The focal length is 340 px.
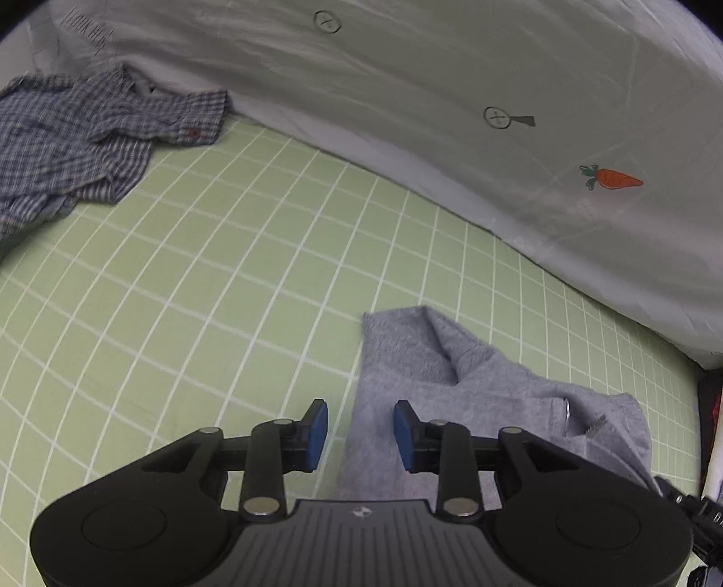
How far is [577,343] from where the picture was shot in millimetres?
344

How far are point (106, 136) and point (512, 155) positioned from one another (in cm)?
46.0

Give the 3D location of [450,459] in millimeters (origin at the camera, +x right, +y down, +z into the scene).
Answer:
(23, 35, 81)

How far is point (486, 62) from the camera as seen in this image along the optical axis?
0.709 feet

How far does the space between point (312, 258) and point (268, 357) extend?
9.9cm

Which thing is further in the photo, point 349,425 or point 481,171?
point 481,171

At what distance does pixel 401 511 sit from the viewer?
61 mm

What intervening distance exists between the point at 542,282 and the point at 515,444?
13.59 inches

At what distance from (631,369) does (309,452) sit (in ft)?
1.572

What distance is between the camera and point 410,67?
250 mm

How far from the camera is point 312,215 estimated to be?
30.9cm

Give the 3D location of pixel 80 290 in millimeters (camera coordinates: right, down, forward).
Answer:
(-236, -31, 208)

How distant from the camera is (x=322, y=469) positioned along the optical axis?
0.213 m

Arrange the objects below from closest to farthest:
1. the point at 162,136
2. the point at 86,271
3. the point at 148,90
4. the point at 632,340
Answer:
the point at 86,271
the point at 162,136
the point at 148,90
the point at 632,340

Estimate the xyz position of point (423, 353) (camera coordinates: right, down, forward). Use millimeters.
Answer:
(48, 21, 261)

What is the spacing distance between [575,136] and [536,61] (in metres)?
0.092

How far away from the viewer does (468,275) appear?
0.332m

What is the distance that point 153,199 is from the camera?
0.266 metres

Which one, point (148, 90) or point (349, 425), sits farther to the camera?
point (148, 90)

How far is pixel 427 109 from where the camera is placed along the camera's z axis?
0.292 meters

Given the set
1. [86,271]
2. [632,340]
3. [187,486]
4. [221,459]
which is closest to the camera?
[187,486]

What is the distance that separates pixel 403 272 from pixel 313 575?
11.17 inches

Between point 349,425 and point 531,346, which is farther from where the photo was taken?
point 531,346
